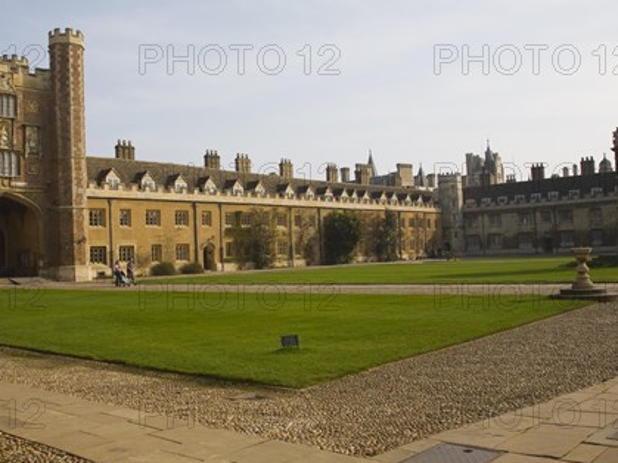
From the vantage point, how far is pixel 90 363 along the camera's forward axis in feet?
37.2

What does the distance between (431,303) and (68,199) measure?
108 feet

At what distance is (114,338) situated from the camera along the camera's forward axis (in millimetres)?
13970

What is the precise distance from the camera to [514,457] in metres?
5.56

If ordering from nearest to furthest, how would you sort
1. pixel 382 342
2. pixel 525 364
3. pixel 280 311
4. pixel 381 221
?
pixel 525 364 < pixel 382 342 < pixel 280 311 < pixel 381 221

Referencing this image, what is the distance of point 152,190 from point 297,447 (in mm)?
49143

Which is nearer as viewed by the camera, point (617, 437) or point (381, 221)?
point (617, 437)

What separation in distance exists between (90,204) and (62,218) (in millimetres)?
4067

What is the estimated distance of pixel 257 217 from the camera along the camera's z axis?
6079 centimetres

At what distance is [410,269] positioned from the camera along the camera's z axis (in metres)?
46.0

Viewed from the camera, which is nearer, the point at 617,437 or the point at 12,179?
the point at 617,437

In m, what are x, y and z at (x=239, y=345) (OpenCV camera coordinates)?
(-1.30, 2.13, 12.30)

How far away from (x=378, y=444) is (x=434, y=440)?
0.53 metres

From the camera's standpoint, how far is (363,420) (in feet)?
22.9

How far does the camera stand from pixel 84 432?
22.2 feet

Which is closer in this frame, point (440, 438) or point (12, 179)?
point (440, 438)

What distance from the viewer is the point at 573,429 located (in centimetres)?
636

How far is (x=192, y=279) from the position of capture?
135ft

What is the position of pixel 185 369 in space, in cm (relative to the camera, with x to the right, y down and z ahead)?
(-191, 213, 1015)

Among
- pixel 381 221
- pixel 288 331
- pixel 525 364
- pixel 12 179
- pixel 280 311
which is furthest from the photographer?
pixel 381 221

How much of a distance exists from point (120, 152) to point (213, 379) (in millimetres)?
50183

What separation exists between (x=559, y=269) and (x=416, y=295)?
1661cm

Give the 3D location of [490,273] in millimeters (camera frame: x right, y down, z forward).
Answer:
(9343, 2170, 34523)
